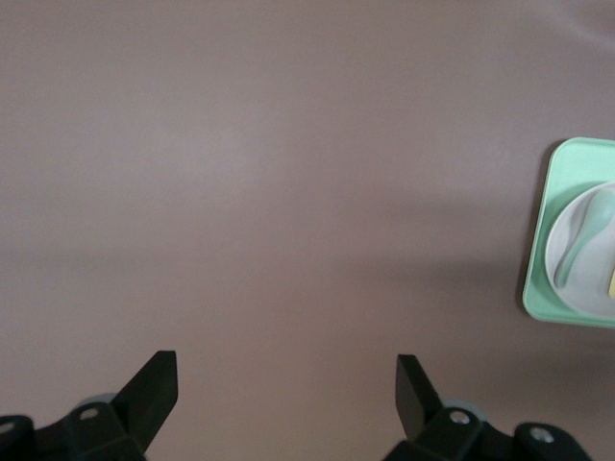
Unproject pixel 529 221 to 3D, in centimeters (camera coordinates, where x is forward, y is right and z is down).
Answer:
(54.4, 32.3, -2.0)

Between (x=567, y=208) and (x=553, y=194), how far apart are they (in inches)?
1.07

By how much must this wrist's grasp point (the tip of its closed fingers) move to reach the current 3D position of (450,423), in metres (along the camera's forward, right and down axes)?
(-0.062, 0.049, -0.010)

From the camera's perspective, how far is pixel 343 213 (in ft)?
1.793

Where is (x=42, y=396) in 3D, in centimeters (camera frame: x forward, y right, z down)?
(59.9, -43.5, 26.2)

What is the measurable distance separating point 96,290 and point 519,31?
0.720 m

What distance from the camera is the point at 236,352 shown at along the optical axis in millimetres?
582

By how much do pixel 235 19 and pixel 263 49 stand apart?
55 millimetres

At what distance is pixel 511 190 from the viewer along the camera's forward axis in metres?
0.538

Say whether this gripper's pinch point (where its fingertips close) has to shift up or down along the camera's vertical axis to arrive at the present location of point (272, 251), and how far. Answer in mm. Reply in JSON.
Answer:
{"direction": "up", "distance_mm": 38}

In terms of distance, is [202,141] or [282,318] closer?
[202,141]

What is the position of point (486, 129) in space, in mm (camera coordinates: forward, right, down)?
(526, 250, -150)

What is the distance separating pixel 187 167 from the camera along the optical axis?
0.541 metres

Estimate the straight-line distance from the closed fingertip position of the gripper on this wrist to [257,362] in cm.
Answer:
44.8

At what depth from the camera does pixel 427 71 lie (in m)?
0.516

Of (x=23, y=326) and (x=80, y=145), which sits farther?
(x=23, y=326)

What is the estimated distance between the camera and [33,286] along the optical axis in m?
0.573

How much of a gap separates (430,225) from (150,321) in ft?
1.480

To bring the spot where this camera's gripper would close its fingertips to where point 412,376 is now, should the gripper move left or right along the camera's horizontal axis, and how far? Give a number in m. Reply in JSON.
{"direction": "right", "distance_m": 0.046}

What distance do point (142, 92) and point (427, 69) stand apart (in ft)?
1.320

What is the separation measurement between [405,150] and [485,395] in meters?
0.404

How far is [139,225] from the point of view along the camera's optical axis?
555 mm

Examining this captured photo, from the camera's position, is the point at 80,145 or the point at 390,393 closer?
the point at 80,145

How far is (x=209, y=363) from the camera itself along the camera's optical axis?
1.921ft

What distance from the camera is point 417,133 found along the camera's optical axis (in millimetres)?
528
